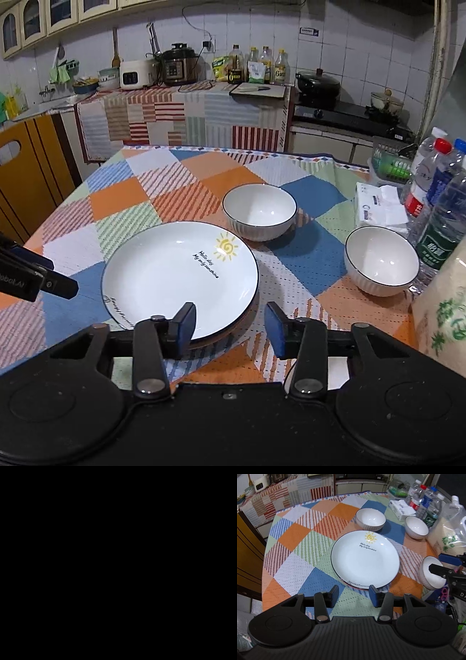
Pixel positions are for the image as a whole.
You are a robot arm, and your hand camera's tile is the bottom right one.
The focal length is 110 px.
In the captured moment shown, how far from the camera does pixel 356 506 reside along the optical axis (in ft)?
1.682

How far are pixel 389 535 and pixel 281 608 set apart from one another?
43.8cm

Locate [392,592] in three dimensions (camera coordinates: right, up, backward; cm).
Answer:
(12.4, -9.3, -30.6)

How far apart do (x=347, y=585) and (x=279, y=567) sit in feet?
0.848

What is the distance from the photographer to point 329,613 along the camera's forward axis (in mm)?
269

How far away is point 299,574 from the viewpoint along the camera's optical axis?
12.55 inches

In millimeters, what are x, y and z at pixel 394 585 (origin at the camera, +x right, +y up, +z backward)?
(132, -73, -318)

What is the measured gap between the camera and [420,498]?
379mm

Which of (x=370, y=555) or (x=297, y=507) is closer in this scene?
(x=370, y=555)

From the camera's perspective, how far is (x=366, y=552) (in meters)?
0.343

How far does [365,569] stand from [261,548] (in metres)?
0.652

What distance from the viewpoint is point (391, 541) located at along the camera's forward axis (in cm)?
40.6

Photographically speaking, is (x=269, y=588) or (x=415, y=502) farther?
(x=415, y=502)

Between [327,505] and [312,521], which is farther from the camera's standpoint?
[327,505]

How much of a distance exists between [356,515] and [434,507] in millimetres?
350

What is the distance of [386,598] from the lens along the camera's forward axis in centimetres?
8.9

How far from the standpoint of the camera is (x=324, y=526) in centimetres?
42.8
